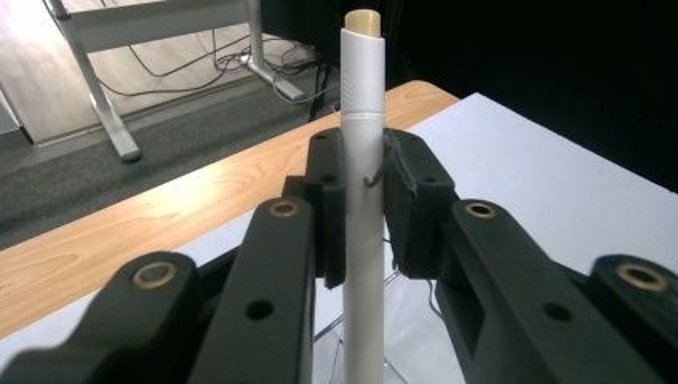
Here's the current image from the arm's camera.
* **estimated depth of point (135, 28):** 52 inches.
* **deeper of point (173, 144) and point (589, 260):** Point (173, 144).
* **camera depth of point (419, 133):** 16 inches.
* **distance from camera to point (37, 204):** 44 inches.
